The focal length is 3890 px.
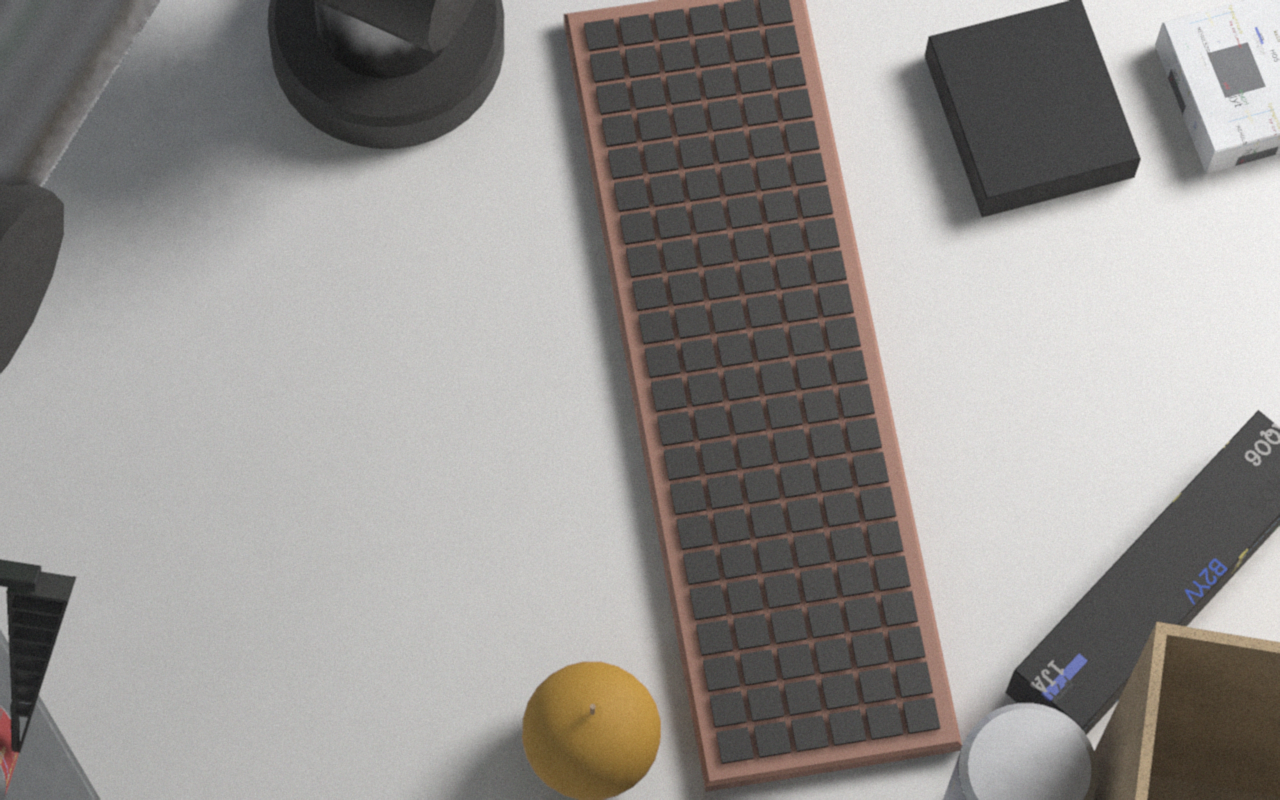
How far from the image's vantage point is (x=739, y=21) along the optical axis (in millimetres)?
2084

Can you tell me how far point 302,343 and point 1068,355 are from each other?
400mm

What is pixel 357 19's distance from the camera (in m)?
1.967

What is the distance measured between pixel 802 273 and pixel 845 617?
18.8 centimetres

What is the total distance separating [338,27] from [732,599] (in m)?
0.358

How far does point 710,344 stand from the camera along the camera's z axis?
201.6cm

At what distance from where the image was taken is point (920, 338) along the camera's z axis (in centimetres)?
203.9

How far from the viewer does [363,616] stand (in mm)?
1975

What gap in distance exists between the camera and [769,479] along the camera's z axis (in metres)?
1.990

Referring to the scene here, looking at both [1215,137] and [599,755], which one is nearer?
[599,755]

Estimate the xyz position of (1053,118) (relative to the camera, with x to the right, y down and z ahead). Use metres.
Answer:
(0.219, -0.149, 2.059)

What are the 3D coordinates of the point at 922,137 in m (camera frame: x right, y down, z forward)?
(0.151, -0.140, 2.081)

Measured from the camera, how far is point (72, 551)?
1984mm

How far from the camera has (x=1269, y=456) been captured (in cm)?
197.8

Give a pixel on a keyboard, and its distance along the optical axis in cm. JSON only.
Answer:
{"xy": [758, 391], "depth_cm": 200.7}

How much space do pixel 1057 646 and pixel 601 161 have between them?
0.357 meters

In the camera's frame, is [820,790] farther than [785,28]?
No
